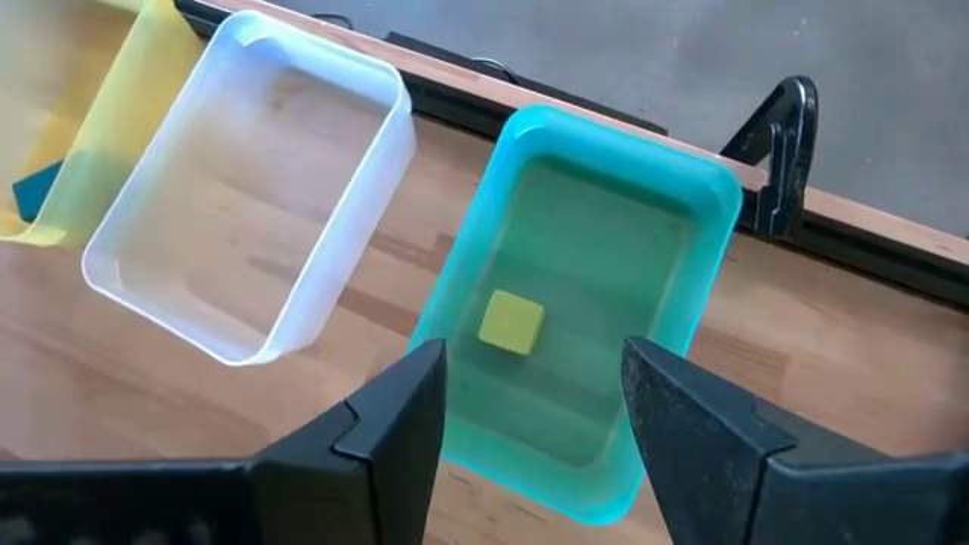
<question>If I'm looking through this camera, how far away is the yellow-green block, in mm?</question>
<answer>279 mm</answer>
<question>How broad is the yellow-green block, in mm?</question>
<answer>32 mm</answer>
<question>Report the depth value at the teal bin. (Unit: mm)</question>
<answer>289 mm</answer>
